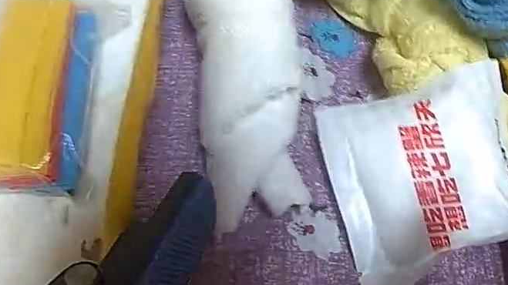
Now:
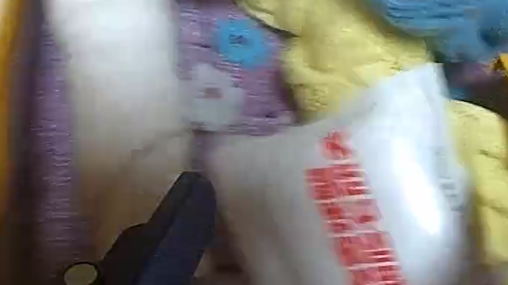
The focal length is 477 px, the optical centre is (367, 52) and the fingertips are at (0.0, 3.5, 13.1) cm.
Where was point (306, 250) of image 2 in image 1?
[388, 193]
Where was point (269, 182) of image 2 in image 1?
[362, 139]
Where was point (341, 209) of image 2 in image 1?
[423, 158]
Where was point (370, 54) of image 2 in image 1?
[449, 46]
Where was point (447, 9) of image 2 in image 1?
out of view
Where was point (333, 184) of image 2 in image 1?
[418, 139]
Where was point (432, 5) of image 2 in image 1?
[502, 10]
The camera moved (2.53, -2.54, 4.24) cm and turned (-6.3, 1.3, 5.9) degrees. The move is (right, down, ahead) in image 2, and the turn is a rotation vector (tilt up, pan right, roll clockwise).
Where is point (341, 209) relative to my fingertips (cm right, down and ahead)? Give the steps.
Same point in image 1: (423, 158)
Lens distortion: small
Without the rotation = (423, 158) rotated by (6.3, -1.3, -5.9) degrees = (419, 98)
Parallax in y = 98 - 209 = -111 px
Pixels from centre = 98 - 52 = 46 px
Depth = (focal length * move down - pixels from centre * move ahead) / parallax = (477 * (-2.54) - 46 * 4.24) / (-111) = (-1211.58 - 195.04) / (-111) = -1406.62 / (-111) = 12.7 cm
Right of the camera: about -0.7 cm
Down from the camera: about 4.3 cm
Offset = (right, down, depth) - fingertips = (-0.7, 4.3, 12.7) - (0.0, 3.5, 13.1) = (-0.7, 0.8, -0.4) cm
Between the fingers? yes
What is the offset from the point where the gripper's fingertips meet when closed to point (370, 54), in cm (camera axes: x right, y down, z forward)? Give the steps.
Same point in image 1: (449, 46)
Lens distortion: small
Without the rotation = (449, 46) rotated by (6.3, -1.3, -5.9) degrees = (435, -14)
Parallax in y = -14 - 54 = -68 px
Pixels from centre = -14 - 52 = -66 px
Depth = (focal length * move down - pixels from centre * move ahead) / parallax = (477 * (-2.54) - (-66) * 4.24) / (-68) = (-1211.58 - (-279.84)) / (-68) = -931.74 / (-68) = 13.7 cm
Right of the camera = (x - centre x) * depth / focal length = (370 - 367) * 13.7 / 477 = 0.1 cm
Down from the camera = (y - centre y) * depth / focal length = (54 - 52) * 13.7 / 477 = 0.1 cm
Offset = (right, down, depth) - fingertips = (0.1, 0.1, 13.7) - (0.0, 3.5, 13.1) = (0.1, -3.4, 0.6) cm
Between the fingers? no
